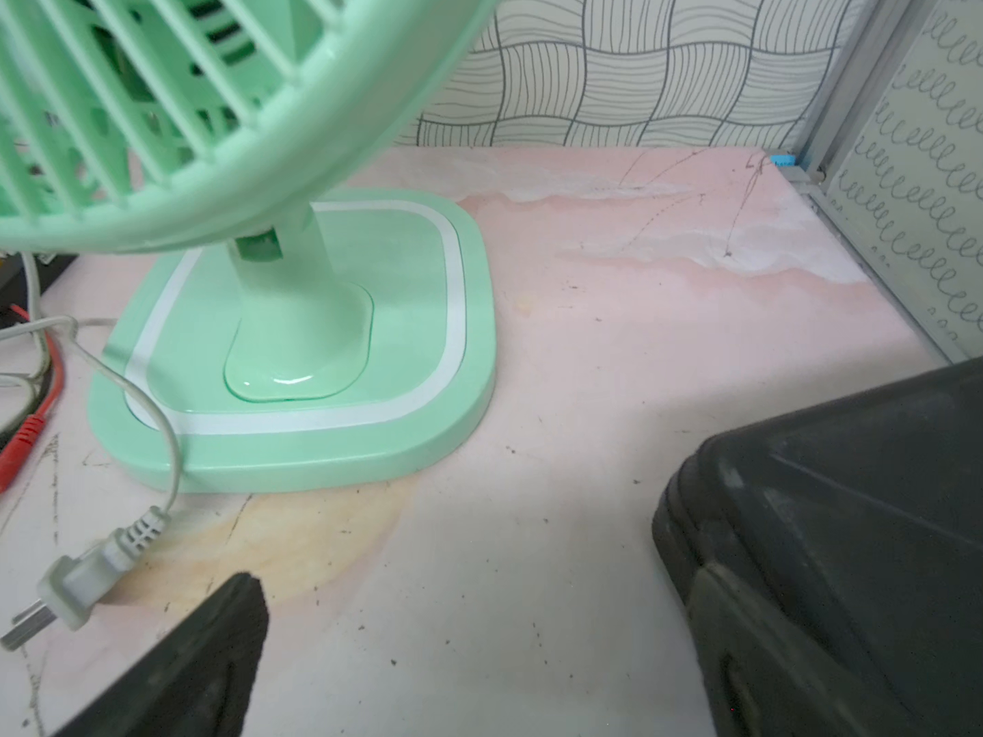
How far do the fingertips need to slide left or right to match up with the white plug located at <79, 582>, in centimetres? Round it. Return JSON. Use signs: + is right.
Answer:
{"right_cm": -13}
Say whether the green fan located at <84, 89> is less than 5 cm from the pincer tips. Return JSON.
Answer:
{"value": false}
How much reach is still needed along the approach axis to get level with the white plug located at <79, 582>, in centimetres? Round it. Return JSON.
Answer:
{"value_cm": 4}
